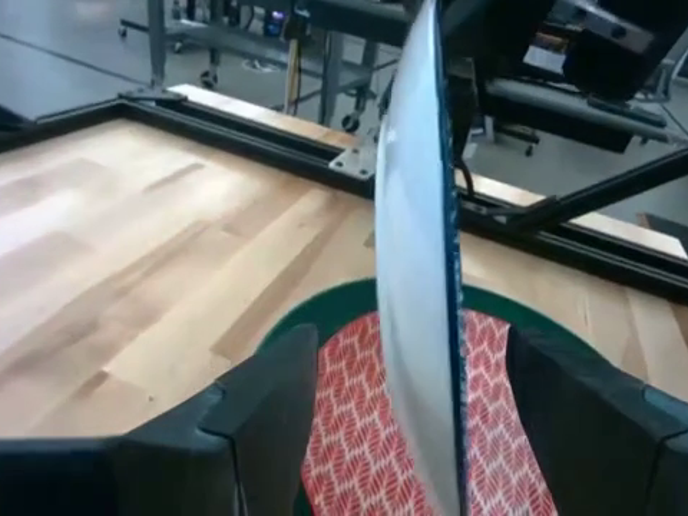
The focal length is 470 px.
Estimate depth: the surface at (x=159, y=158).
Approximately 519 millimetres.

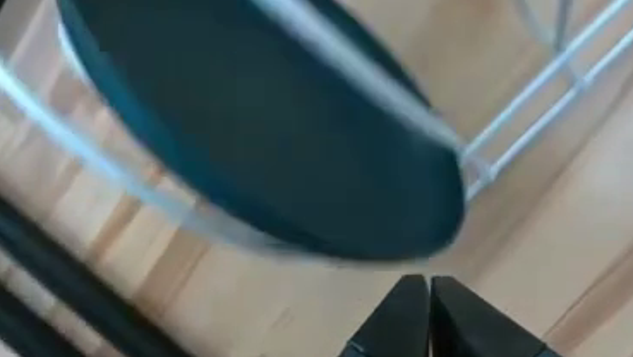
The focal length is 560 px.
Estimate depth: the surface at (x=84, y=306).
Approximately 382 millimetres.

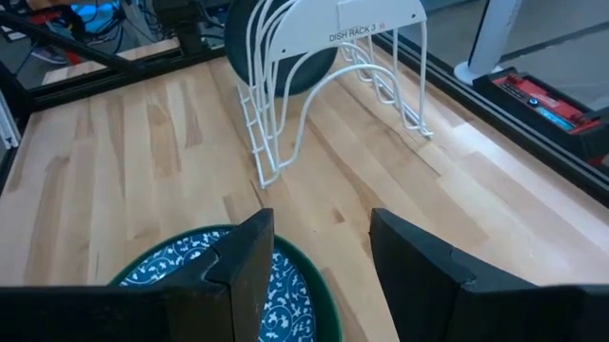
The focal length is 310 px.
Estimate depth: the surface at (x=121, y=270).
Approximately 370 millimetres.

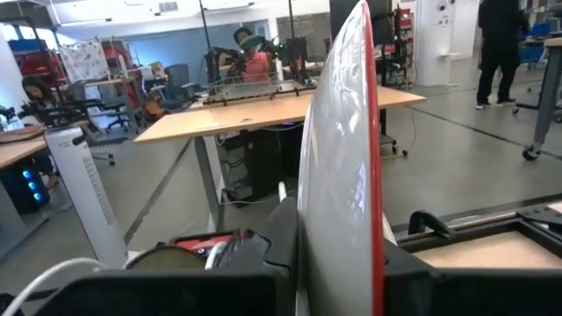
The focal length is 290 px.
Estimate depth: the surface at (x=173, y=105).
Approximately 4855 millimetres.

